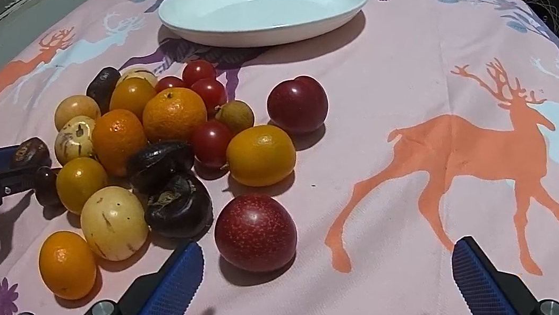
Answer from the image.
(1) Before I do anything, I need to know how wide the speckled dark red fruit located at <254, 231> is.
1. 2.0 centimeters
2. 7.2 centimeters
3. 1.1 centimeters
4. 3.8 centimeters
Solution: 4.
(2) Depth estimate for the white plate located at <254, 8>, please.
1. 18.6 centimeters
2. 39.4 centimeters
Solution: 2.
